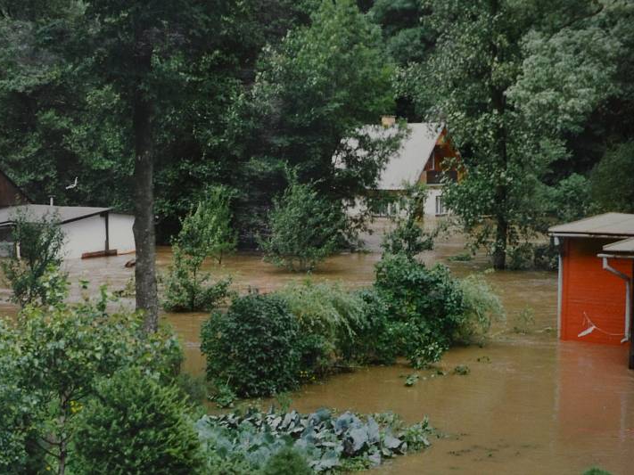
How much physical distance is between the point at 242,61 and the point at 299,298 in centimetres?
2831

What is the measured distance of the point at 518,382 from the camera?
16.8 metres

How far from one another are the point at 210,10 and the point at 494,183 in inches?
632

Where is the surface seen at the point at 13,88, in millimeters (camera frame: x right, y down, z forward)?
(-15619, -7672, 44725)

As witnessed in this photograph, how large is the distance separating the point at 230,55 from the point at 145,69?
77.8 ft

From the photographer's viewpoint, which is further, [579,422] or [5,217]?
[5,217]

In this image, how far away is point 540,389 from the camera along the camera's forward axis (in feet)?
53.4

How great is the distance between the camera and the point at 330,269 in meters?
36.4

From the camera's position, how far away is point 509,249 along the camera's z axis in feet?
112

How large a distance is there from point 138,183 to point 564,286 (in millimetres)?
9908

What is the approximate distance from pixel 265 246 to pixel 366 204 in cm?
784

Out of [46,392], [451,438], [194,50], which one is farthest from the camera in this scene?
[194,50]

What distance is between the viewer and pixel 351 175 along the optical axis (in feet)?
135

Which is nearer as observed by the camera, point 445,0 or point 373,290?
point 373,290

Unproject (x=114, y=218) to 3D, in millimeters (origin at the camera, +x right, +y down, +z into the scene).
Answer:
(-9971, -922, 42823)

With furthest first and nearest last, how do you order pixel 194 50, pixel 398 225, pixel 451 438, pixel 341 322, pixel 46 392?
pixel 398 225 → pixel 194 50 → pixel 341 322 → pixel 451 438 → pixel 46 392

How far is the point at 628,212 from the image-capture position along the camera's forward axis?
2975 centimetres

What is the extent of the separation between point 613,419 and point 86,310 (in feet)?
31.3

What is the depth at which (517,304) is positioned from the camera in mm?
26871

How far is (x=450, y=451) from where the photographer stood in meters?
12.3

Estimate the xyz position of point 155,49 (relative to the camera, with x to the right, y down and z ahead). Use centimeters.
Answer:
(-351, -409, 1890)

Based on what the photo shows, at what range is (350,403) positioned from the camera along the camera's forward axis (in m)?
15.1

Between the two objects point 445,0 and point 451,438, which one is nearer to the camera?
point 451,438
